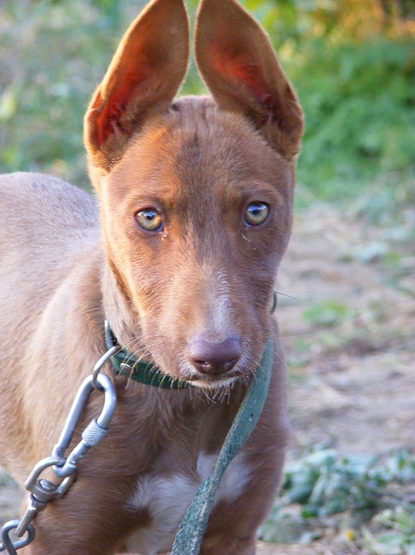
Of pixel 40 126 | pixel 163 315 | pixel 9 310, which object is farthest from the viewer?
pixel 40 126

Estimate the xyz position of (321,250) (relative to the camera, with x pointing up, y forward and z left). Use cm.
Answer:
(23, 745, -95)

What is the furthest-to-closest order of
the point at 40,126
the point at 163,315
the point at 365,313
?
the point at 40,126 → the point at 365,313 → the point at 163,315

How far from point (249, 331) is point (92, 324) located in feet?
2.23

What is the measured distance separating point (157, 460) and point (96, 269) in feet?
2.21

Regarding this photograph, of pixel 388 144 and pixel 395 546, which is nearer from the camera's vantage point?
pixel 395 546

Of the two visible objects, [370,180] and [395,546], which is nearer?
[395,546]

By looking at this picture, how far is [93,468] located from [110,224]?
0.73 m

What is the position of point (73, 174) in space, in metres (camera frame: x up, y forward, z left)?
(1.01, 8.77, 1.31)

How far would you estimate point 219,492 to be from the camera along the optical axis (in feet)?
9.18

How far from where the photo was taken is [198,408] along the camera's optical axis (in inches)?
111

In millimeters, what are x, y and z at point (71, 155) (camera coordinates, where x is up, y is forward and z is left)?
(1188, 8703, 1320)

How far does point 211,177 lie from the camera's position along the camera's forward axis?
2.42 m

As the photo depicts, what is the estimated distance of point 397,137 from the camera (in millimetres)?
8602

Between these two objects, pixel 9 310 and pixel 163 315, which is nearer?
pixel 163 315

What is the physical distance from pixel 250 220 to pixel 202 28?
0.61 metres

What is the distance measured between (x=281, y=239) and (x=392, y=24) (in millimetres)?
7573

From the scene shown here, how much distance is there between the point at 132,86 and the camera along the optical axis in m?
2.63

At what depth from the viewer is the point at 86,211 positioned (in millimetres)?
3779

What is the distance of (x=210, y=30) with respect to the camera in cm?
265

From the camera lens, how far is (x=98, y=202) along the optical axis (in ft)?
9.25

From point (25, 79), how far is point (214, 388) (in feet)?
20.0

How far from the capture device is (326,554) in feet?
11.8
